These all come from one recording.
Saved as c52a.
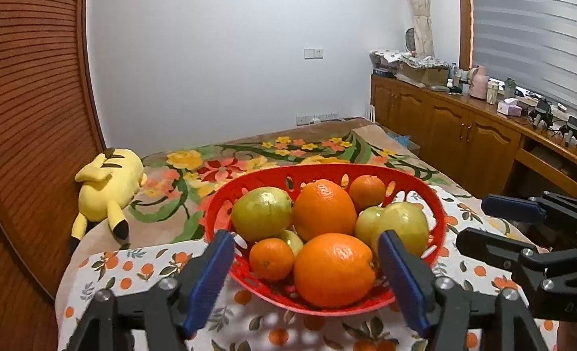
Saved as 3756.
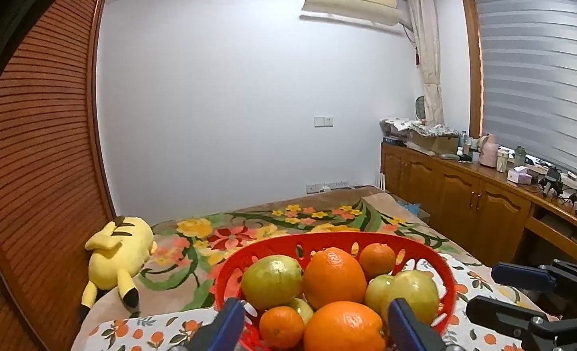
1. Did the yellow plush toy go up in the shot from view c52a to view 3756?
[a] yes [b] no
[b]
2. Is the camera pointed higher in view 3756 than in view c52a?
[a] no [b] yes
[b]
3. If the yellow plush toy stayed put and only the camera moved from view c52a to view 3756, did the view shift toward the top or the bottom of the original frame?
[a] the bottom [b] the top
[b]
